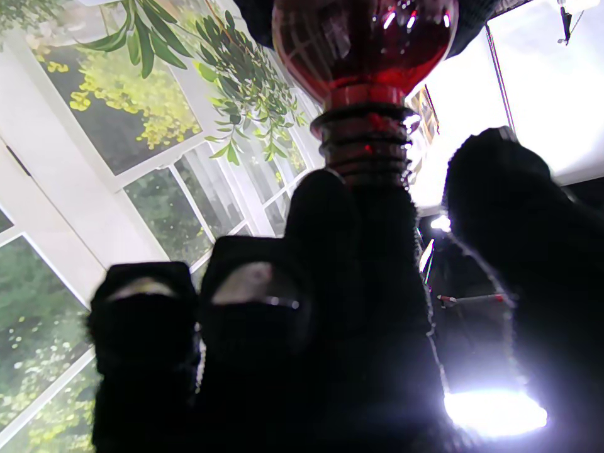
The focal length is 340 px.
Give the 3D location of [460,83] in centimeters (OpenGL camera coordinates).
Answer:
(145.1, 130.5, -315.8)

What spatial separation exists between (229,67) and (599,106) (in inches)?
129.05

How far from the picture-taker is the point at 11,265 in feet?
1.207

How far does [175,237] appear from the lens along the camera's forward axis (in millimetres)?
551

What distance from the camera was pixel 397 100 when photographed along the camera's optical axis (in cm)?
10.2

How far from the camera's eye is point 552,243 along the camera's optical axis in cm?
6.2

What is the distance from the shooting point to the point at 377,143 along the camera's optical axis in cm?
9.8

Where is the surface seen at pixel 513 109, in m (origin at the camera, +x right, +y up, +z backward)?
(1.851, 1.026, -3.036)

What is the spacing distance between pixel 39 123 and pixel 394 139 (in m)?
0.467

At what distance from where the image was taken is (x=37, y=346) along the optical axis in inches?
15.02

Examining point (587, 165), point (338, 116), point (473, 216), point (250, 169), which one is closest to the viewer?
point (473, 216)

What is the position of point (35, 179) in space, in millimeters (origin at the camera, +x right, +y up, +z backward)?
(-314, 55, -395)

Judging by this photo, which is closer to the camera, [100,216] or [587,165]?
[100,216]

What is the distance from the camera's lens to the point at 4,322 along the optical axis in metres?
0.359

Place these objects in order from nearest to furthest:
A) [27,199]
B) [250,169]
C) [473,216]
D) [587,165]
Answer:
1. [473,216]
2. [27,199]
3. [250,169]
4. [587,165]

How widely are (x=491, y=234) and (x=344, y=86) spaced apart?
0.200 feet

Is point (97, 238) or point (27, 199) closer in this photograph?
point (27, 199)

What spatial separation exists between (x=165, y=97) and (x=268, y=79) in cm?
34.2

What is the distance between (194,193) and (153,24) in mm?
278

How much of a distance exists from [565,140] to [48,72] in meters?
3.651

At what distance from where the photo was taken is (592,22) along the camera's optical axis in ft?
8.194

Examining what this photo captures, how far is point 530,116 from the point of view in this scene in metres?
3.001
